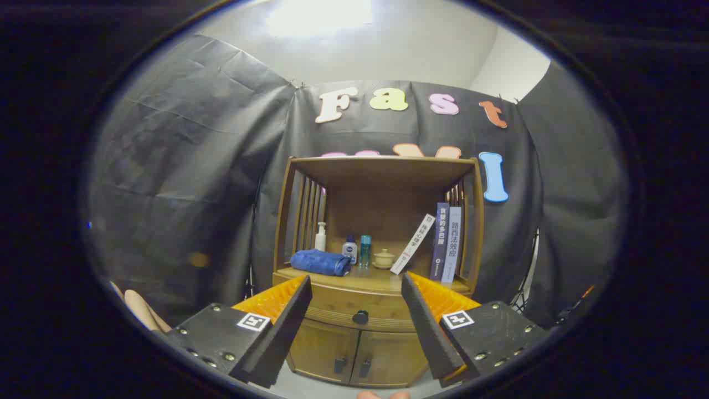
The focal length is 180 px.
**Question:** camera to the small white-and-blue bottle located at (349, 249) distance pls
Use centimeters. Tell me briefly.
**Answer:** Looks like 68.9 centimeters.

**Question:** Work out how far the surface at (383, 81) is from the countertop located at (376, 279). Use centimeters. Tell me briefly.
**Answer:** Just about 141.6 centimeters.

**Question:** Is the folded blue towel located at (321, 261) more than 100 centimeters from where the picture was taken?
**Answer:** No

